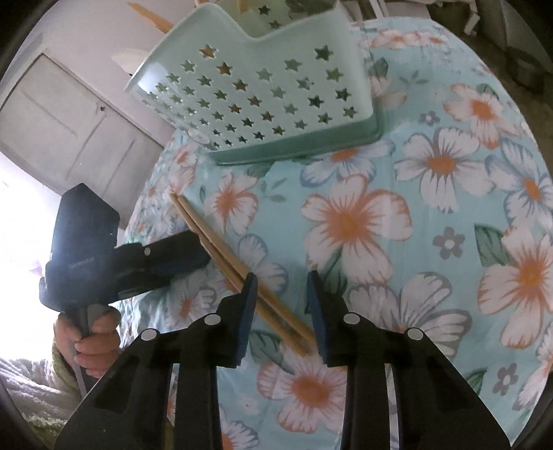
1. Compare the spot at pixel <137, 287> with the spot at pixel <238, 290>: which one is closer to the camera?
spot at pixel <238, 290>
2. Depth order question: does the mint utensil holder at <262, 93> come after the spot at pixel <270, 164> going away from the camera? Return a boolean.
false
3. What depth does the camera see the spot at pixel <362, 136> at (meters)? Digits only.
0.129
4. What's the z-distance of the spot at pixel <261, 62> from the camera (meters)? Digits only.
0.086
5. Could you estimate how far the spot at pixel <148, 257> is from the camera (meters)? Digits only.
0.122
